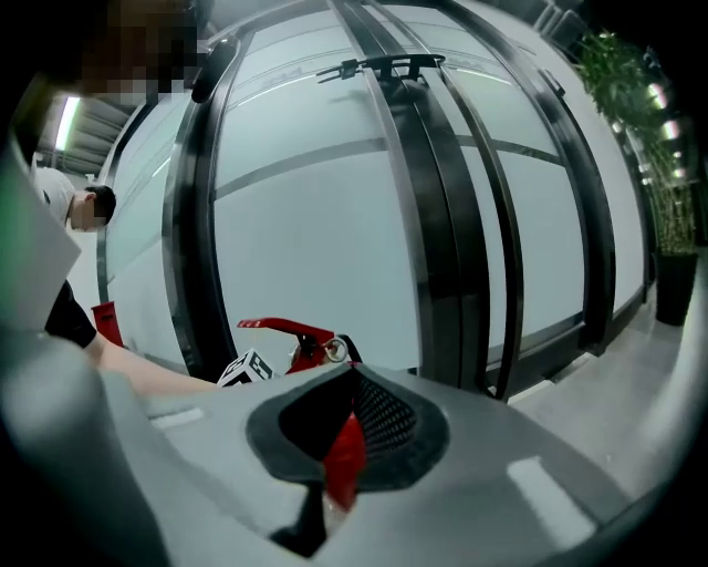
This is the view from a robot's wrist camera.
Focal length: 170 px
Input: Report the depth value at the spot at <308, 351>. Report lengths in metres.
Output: 0.140
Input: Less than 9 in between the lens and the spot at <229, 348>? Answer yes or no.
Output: No.
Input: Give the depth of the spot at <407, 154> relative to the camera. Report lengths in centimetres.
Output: 37.8
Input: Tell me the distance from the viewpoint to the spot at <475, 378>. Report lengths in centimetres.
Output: 41.2
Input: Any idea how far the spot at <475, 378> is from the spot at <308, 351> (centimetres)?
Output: 54.9
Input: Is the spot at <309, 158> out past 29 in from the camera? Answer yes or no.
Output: No.
